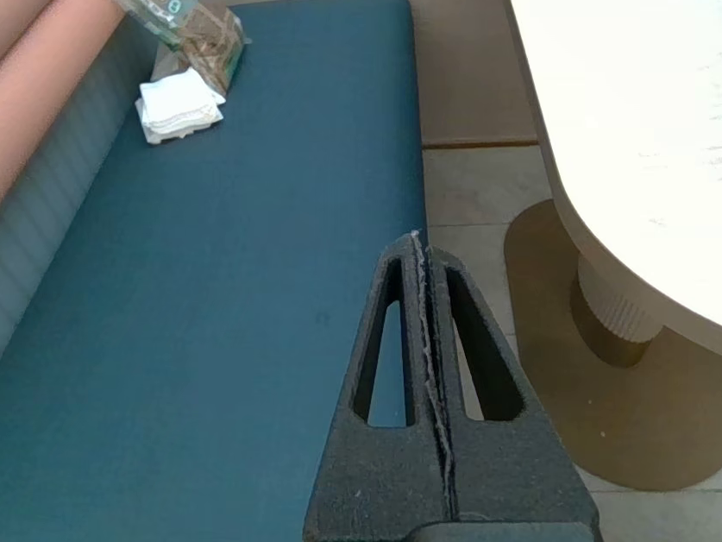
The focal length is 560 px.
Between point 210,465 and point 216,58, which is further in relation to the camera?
point 216,58

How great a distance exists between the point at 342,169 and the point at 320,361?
1.168 feet

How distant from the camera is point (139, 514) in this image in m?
0.537

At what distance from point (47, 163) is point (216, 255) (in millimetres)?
306

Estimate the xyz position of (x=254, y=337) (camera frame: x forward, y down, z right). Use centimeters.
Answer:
(67.1, 7.9, -12.6)

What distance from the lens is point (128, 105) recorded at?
106.2 centimetres

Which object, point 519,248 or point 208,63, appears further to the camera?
point 519,248

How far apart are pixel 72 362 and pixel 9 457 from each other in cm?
12.2

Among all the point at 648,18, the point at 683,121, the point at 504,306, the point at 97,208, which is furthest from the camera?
the point at 504,306

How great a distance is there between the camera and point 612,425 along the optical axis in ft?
3.435

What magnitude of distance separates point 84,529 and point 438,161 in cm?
136.6

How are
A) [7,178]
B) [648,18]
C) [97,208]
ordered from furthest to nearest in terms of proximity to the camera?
[97,208] > [7,178] > [648,18]

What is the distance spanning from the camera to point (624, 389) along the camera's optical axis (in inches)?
43.05

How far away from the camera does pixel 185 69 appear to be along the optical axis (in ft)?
3.548

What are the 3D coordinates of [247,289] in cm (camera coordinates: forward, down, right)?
(72.6, 2.3, -14.6)

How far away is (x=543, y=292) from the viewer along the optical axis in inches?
49.75

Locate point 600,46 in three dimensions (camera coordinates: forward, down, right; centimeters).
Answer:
(47.8, -19.2, 20.5)

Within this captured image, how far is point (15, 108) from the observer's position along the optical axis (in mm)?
707

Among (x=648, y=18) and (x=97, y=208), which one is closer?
(x=648, y=18)

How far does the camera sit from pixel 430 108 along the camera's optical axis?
64.87 inches

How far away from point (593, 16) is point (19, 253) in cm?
74.9

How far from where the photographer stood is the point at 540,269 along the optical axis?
51.40 inches

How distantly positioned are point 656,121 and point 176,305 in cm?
56.7
